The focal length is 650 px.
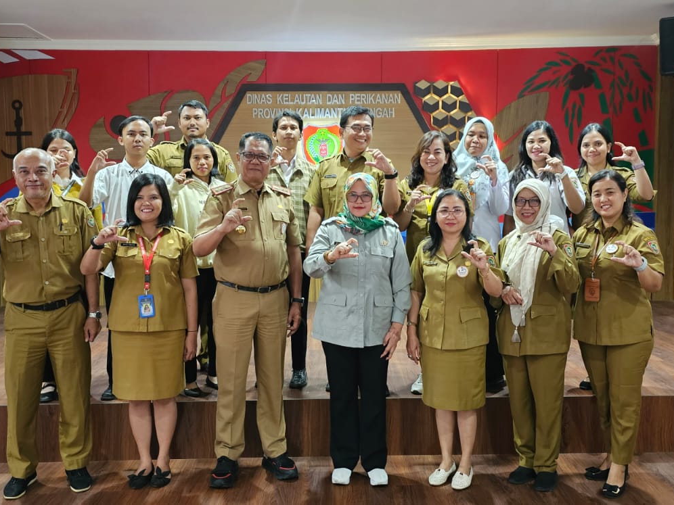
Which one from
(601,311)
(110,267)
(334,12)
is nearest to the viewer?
(601,311)

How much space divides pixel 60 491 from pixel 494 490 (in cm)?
203

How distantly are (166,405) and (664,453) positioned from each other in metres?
2.63

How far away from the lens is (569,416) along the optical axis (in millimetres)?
3479

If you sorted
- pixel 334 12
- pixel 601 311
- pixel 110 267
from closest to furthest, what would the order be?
pixel 601 311, pixel 110 267, pixel 334 12

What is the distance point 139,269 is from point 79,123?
447 centimetres

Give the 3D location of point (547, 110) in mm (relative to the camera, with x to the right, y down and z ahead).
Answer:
(2198, -1485, 6741)

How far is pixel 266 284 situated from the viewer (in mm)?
2971

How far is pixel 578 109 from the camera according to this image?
6708 mm

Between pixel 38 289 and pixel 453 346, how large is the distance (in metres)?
1.85

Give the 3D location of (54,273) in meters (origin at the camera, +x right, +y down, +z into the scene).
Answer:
(-1.25, 0.09, 2.90)

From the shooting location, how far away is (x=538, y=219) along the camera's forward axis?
2882mm

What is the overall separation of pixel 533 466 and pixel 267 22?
461 cm

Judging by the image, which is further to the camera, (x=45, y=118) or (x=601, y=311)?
(x=45, y=118)

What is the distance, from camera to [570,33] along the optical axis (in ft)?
21.1

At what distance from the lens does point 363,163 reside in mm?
3326

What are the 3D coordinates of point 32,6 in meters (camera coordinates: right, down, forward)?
(-2.58, -2.09, 5.54)

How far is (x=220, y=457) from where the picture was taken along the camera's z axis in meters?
3.05

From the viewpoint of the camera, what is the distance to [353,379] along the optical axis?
118 inches

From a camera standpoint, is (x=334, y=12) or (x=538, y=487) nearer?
(x=538, y=487)

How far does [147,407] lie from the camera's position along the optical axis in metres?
3.07

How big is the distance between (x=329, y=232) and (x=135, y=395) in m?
1.15

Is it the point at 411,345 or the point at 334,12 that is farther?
the point at 334,12
